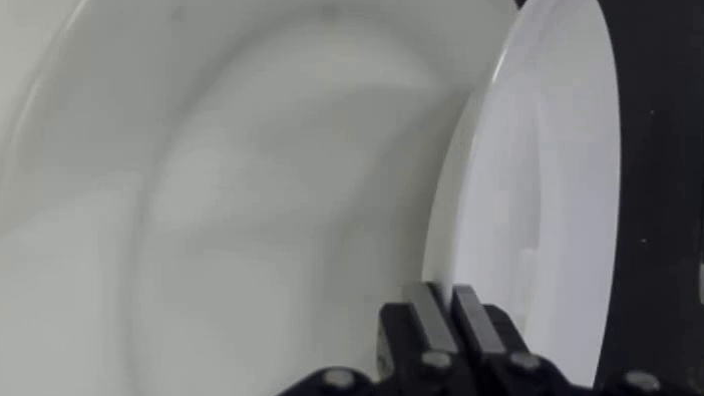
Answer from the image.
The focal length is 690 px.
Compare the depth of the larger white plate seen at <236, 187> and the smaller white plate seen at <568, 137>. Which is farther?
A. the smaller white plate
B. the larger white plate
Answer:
A
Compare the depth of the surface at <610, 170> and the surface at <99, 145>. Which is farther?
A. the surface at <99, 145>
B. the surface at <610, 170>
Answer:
B
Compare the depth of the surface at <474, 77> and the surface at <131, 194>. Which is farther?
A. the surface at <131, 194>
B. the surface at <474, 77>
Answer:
B
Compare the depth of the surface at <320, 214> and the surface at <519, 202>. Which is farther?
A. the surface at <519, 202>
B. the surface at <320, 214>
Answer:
A
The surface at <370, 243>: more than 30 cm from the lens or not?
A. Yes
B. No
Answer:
B
